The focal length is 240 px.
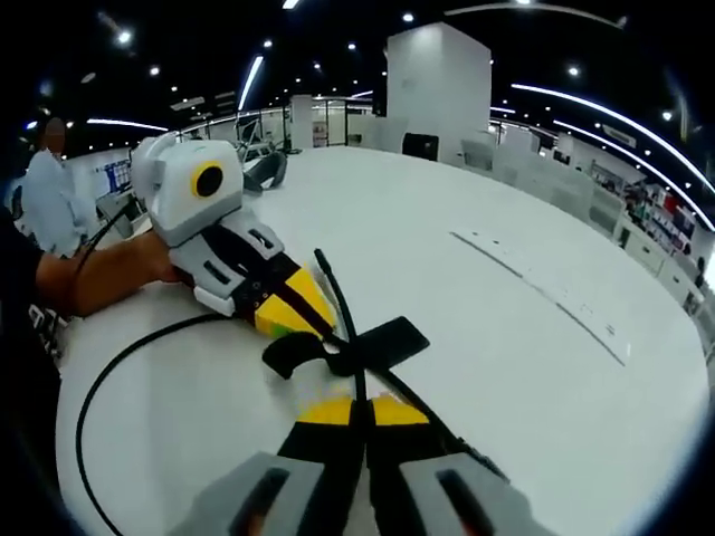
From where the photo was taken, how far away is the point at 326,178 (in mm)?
587

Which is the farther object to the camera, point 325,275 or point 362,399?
point 325,275

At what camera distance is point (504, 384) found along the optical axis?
130 mm

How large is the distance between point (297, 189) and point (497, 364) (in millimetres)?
519

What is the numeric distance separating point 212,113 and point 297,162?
6.39m

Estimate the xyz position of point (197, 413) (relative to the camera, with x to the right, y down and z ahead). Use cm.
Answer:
(-10.7, 8.5, 10.9)

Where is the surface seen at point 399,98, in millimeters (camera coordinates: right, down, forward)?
(517, -2439, 2353)

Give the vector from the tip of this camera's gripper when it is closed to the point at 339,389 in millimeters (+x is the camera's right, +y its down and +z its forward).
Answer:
(-24, 10, 8)

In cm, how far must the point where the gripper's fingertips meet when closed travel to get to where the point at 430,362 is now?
4.4

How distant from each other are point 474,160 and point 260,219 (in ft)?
7.97

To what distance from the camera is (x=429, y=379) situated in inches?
5.51

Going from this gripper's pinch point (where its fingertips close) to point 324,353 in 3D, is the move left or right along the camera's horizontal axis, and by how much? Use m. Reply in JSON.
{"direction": "left", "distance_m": 0.033}

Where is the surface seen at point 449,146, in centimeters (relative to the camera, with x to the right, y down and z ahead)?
(106.6, -163.6, 230.9)

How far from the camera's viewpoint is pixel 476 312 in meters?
0.19

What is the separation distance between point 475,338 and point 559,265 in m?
0.24

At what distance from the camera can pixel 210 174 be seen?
0.400ft

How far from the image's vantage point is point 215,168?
4.82 inches

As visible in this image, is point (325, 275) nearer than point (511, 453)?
No

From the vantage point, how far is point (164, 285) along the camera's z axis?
21.6 cm

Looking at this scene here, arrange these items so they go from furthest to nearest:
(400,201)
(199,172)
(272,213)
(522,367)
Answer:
(400,201), (272,213), (522,367), (199,172)

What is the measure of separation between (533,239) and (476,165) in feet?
7.33

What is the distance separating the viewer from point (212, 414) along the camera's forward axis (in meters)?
0.11

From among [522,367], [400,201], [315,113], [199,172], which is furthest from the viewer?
[315,113]

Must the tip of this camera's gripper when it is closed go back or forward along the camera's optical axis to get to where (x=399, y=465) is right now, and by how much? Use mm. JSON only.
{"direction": "back", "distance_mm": 78}

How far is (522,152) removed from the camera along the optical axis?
680 mm

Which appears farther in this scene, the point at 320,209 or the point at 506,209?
the point at 506,209

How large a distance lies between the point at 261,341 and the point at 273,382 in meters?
0.04
